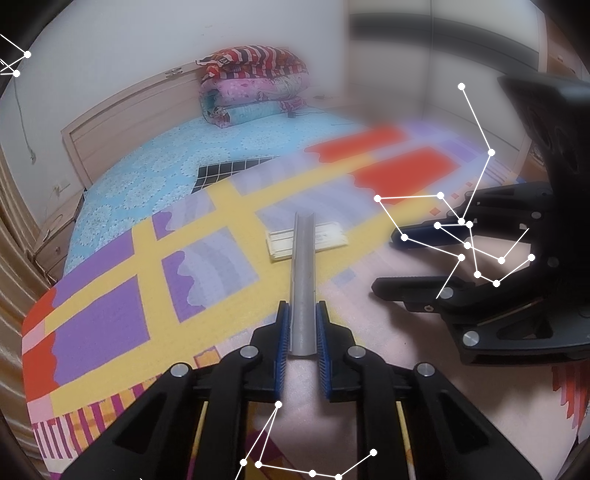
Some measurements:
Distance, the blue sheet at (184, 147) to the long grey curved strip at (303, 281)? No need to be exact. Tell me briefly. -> Looks like 1.17 meters.
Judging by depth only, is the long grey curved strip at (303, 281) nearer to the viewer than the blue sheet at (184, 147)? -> Yes
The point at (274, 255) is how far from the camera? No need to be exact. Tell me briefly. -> 0.16 meters, roughly.
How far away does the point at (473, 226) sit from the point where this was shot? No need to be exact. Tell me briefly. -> The depth is 0.11 meters.
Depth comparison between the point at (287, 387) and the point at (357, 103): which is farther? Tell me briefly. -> The point at (357, 103) is further away.
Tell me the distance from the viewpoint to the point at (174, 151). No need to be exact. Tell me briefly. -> Looks like 0.97 meters.
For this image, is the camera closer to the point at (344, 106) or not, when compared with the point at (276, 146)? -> No
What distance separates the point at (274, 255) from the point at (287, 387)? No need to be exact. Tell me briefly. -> Straight line: 0.09 meters.
